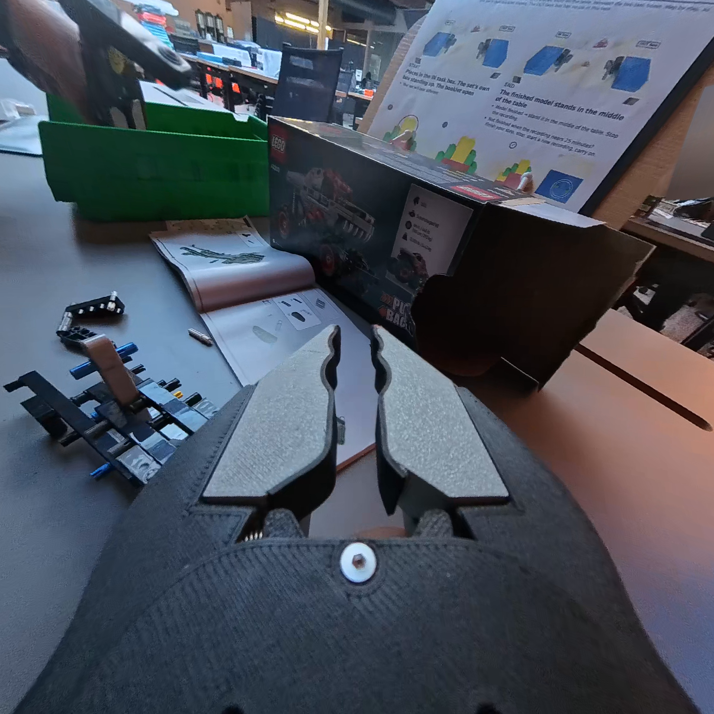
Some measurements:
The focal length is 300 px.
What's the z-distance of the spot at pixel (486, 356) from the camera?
0.286 metres
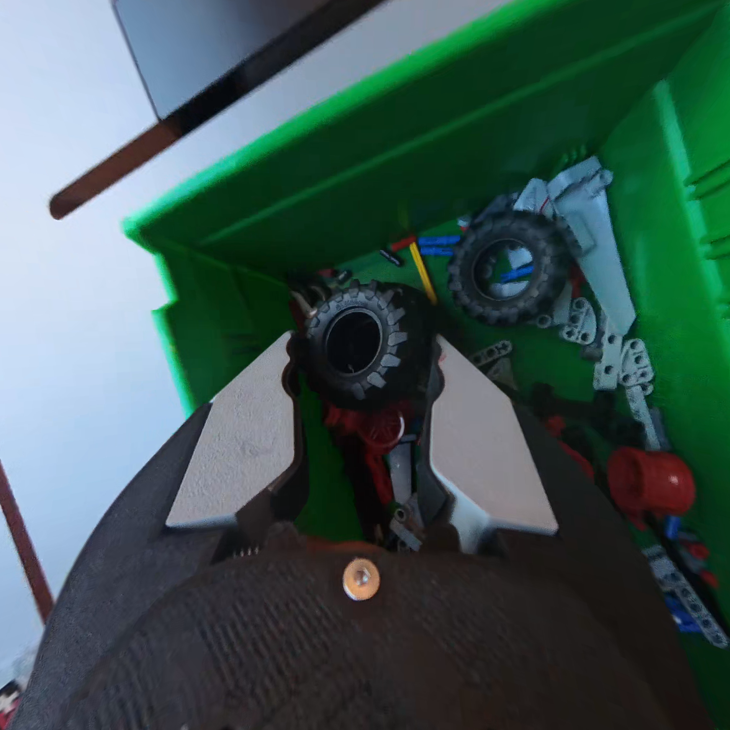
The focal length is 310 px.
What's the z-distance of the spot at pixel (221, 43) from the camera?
0.202 metres
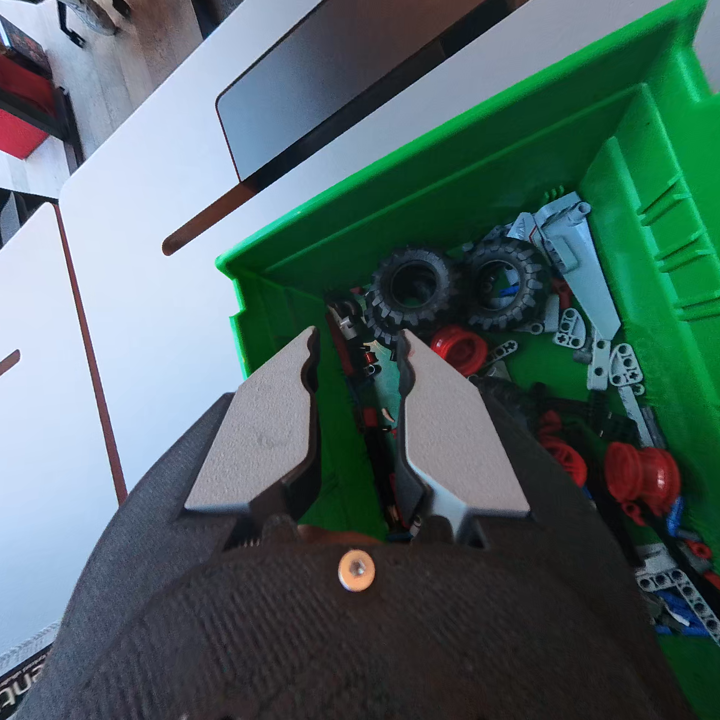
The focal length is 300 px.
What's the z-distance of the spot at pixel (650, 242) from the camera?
0.140 metres
